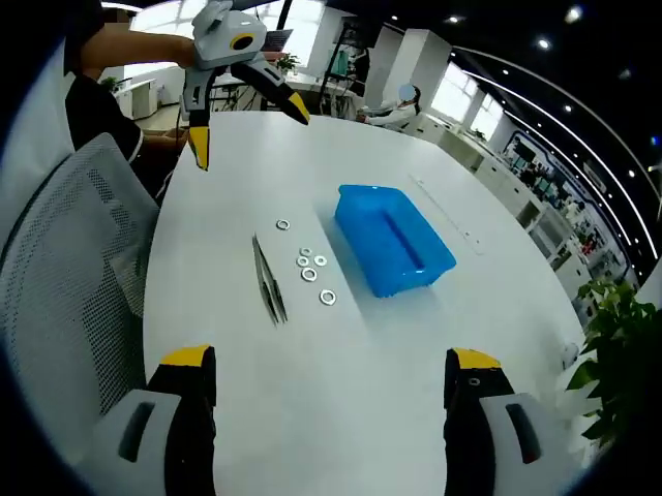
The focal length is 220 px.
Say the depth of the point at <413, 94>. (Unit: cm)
188.0 cm
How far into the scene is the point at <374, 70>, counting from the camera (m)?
3.266 m
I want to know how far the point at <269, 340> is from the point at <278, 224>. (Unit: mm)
161 mm
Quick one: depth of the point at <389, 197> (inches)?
14.0 in
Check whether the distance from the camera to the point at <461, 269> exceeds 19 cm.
yes
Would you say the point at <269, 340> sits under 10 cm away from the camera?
no
